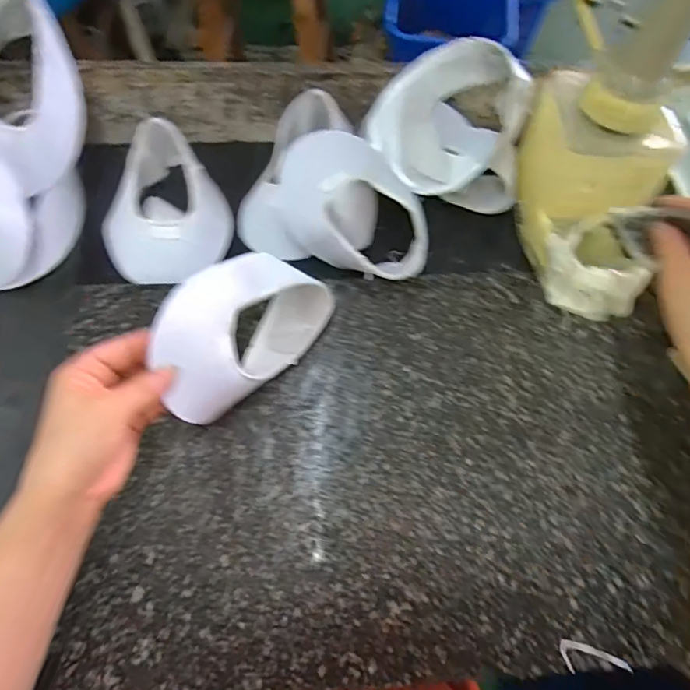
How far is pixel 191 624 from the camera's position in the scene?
0.36 m

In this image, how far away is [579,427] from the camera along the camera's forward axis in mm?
428

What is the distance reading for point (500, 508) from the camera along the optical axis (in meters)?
0.40

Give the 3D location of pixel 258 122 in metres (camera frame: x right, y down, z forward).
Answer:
(-0.098, -0.251, 0.533)

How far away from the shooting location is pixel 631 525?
1.308ft

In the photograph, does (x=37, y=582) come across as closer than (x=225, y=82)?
Yes

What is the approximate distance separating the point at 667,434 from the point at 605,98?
0.978 feet

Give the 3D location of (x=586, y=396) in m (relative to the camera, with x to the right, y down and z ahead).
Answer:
(0.224, 0.048, 0.437)

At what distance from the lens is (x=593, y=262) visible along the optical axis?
1.575ft

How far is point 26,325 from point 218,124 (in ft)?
0.95

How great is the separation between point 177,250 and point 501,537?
0.40 metres

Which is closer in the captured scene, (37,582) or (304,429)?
(37,582)

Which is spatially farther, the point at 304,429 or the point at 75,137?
the point at 75,137

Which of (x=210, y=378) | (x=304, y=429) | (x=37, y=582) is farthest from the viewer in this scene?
(x=304, y=429)

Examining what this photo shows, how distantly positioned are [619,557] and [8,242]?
0.59 m

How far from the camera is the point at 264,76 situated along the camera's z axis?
47.9 centimetres

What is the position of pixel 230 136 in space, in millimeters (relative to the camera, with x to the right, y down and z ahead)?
(-132, -240, 545)

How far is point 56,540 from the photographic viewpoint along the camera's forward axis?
0.972 feet

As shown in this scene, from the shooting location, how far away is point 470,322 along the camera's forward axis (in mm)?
465

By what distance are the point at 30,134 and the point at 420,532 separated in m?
0.50

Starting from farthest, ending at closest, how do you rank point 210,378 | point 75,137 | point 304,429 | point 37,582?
point 75,137 > point 304,429 > point 210,378 > point 37,582

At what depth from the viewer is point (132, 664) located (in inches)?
13.87

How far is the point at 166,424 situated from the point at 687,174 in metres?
0.57
